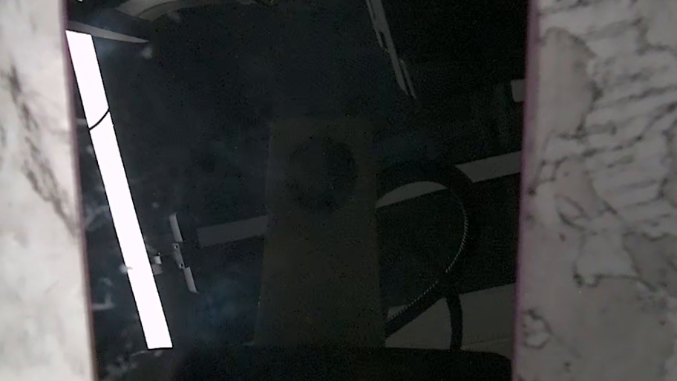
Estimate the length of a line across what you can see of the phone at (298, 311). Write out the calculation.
Actual size ~ 7.7 cm
Opposite edges: (92, 312), (514, 311)
Size in the image = sqrt((514 - 92)**2 + (312 - 311)**2) = 422 px
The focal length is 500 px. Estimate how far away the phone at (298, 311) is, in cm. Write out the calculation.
Distance from the camera = focal length * actual size / size in the image = 500 * 7.7 / 422 = 9.1 cm
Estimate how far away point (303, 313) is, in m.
0.091
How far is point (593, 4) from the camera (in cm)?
8.4
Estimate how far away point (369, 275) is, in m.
0.090
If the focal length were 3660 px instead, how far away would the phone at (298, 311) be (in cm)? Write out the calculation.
Distance from the camera = focal length * actual size / size in the image = 3660 * 7.7 / 422 = 66.8 cm
